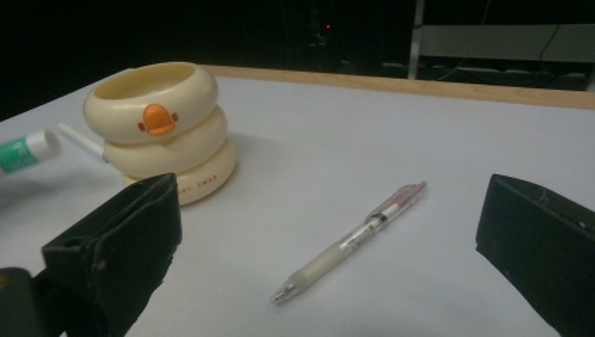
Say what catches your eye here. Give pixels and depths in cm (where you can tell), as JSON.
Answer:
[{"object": "clear ballpoint pen", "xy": [354, 239]}, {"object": "cream ringed pen holder", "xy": [164, 127], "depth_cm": 21.4}]

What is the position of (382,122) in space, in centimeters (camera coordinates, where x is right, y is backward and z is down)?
(9.5, -34.1, -5.1)

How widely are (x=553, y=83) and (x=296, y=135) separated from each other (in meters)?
2.001

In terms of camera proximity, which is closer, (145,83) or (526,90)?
(145,83)

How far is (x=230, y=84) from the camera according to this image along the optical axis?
0.492 metres

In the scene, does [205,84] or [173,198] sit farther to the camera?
[205,84]

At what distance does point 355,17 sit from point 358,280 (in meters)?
1.852

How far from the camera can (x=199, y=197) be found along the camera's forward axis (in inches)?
10.30

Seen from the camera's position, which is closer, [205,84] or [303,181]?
[205,84]

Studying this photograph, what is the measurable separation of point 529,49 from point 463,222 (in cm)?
160.9

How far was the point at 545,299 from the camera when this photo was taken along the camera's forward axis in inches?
2.64

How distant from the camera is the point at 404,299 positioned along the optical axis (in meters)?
0.177

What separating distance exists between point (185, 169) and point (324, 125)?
0.168 meters

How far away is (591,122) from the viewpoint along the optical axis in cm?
29.5

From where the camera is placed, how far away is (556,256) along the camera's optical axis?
6.4cm

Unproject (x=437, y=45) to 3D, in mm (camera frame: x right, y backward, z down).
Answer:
(710, -1539, -622)

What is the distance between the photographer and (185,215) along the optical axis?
256mm

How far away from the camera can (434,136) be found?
0.307 m
